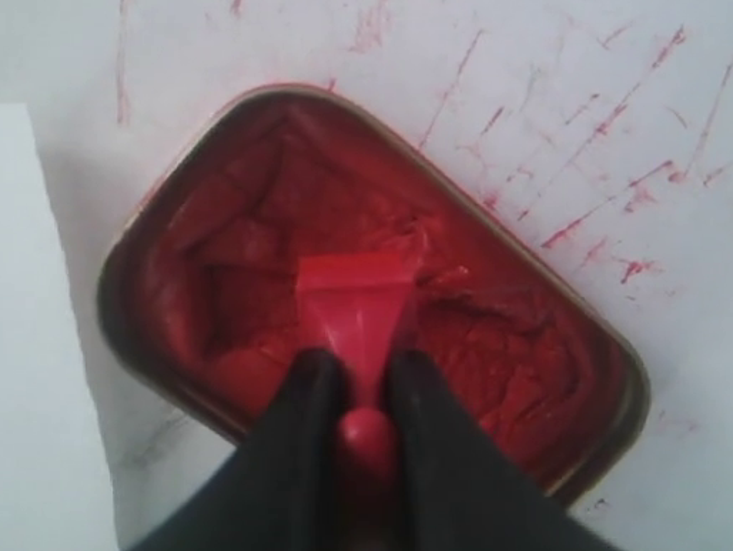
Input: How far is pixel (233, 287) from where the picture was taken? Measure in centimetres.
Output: The camera is 17.2cm from pixel (233, 287).
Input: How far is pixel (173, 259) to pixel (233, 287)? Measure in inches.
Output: Best guess: 0.6in.
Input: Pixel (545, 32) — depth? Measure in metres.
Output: I'd estimate 0.178m.
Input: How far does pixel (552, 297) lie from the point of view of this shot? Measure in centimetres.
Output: About 18.1cm.
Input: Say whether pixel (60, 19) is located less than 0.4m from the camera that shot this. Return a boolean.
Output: True
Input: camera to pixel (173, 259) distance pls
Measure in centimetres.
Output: Estimated at 16.4cm.
